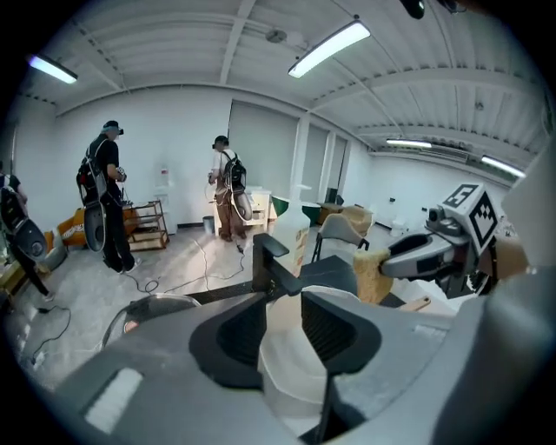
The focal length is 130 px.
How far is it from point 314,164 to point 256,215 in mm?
2078

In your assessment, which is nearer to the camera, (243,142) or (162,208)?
(162,208)

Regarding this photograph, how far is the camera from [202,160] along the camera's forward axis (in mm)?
1970

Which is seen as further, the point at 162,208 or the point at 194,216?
the point at 194,216

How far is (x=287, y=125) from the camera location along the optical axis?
2.495 m

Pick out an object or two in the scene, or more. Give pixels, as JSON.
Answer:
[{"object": "pan", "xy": [291, 369]}]

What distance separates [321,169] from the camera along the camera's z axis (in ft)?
10.884

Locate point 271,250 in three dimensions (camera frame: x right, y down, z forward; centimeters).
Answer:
(-2.1, 5.4, 27.4)

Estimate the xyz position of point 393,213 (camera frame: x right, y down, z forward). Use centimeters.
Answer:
(355.3, -38.2, 340.3)

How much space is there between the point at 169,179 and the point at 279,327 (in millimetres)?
2669

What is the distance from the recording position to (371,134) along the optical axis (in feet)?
8.533

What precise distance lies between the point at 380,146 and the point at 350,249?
12.836 ft

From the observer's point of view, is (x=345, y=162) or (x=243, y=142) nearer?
(x=243, y=142)

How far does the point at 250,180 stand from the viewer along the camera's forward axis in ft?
8.563

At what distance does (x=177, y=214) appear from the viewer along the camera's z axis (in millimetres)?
2065

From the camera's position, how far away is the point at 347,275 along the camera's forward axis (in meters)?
0.486

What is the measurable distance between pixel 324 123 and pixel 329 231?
2.981m

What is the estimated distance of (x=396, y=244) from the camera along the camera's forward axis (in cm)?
17.1
